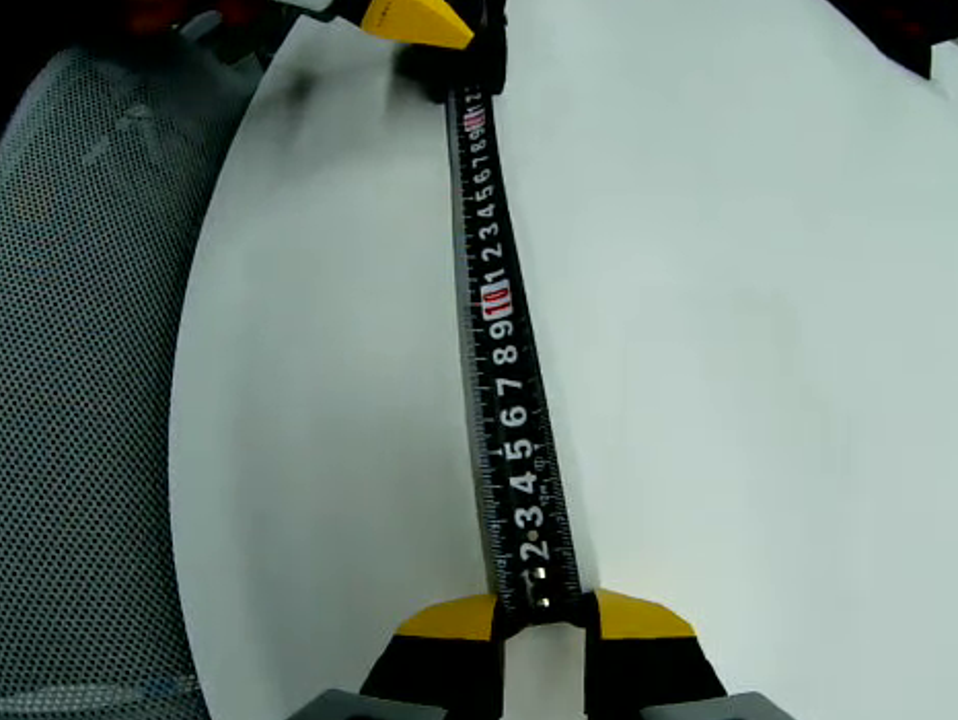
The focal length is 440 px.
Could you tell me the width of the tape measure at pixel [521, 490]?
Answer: About 2.2 centimeters.
